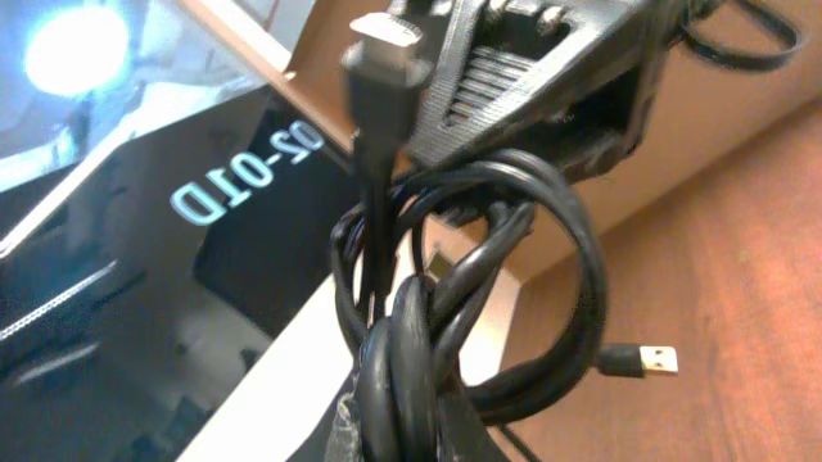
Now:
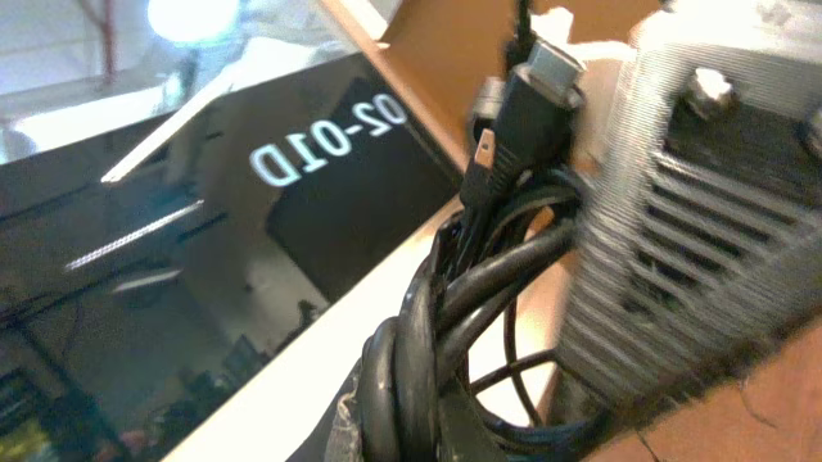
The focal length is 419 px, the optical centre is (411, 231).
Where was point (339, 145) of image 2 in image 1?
[261, 176]
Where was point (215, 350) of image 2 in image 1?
[152, 423]
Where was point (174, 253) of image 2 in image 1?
[88, 326]
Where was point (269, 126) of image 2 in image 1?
[184, 167]
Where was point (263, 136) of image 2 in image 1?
[180, 178]
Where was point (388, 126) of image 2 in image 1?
[307, 152]
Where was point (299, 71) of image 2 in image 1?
[207, 109]
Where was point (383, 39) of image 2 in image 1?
[289, 68]
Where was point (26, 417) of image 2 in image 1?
out of view
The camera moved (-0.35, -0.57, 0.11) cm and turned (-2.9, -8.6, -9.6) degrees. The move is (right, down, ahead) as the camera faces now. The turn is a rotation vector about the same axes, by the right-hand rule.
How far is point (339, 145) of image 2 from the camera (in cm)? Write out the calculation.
Same point in image 1: (261, 176)
Lens distortion: small
With the camera's turn undone = (261, 176) rotated by (2.9, 8.6, 9.6) degrees = (340, 138)
Disparity in y = 138 - 145 = -7 px, too small to triangulate
Depth ≈ 86.3 cm
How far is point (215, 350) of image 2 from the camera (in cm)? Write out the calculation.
Same point in image 1: (152, 423)
Lens distortion: small
With the camera's turn undone = (152, 423) rotated by (2.9, 8.6, 9.6) degrees = (212, 348)
Disparity in x = 212 - 215 = -3 px, too small to triangulate
Depth ≈ 58.5 cm
